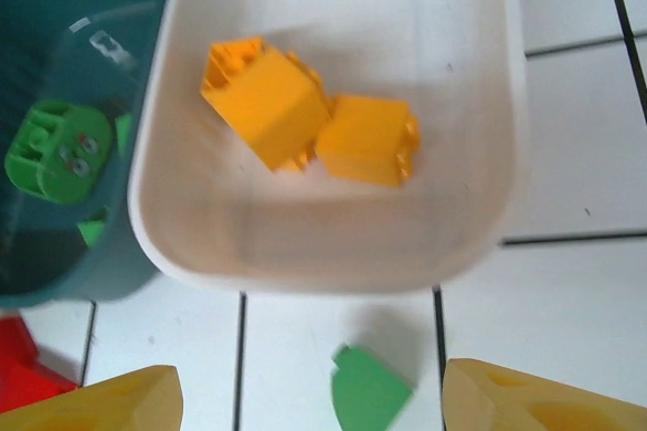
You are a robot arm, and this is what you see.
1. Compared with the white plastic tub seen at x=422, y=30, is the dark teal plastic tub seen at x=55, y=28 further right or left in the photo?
left
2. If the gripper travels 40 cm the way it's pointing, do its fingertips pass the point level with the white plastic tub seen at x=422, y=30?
yes
